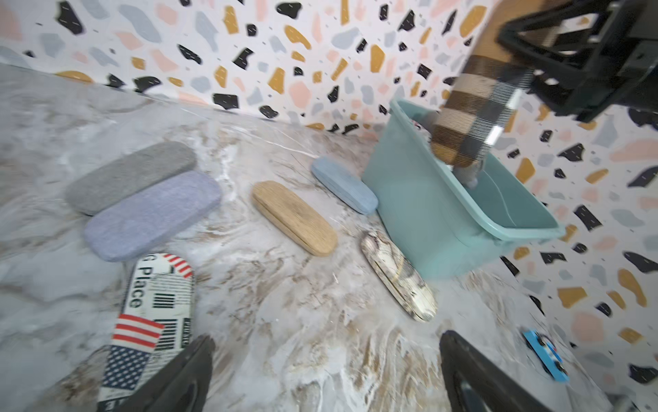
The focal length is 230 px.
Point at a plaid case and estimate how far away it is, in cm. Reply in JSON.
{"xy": [492, 82], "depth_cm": 21.4}
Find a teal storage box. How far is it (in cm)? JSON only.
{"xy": [453, 226], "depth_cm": 33.4}
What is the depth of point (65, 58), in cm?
40.6
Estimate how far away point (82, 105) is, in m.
0.378
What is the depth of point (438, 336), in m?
0.371
